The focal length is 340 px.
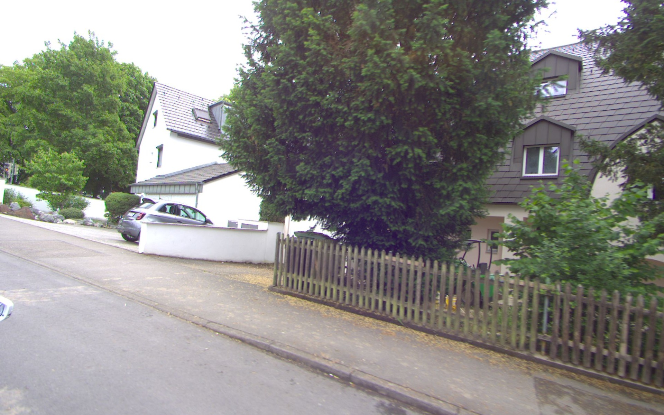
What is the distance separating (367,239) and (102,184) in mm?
51216

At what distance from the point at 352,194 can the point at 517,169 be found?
8793 mm

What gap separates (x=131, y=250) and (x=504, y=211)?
12.1 m

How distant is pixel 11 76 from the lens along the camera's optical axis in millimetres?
37162

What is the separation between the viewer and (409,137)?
4.95 m

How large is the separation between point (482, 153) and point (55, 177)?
26.1 m

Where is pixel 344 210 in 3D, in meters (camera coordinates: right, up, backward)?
(0.21, 0.11, -6.47)

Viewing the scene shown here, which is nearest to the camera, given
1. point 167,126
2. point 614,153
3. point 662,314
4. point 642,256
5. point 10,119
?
point 662,314

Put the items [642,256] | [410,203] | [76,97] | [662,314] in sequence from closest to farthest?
1. [662,314]
2. [642,256]
3. [410,203]
4. [76,97]

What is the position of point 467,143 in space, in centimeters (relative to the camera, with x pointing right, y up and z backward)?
(193, 103, -494)

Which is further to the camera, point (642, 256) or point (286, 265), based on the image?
point (286, 265)

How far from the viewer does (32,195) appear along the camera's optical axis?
23.6 metres

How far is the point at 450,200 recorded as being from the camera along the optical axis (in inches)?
213

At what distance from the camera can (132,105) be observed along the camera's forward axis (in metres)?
38.6

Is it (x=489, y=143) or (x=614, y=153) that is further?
(x=614, y=153)

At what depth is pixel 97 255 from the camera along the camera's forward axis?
7717mm

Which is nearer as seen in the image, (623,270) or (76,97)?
(623,270)

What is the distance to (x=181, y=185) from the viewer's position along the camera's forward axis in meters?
15.2

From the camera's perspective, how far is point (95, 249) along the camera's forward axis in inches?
331

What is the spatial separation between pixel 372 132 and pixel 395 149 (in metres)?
0.47

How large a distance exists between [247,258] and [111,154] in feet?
69.1

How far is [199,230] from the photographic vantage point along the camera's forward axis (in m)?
9.94

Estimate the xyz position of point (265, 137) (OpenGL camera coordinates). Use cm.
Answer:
(-120, 133, -597)
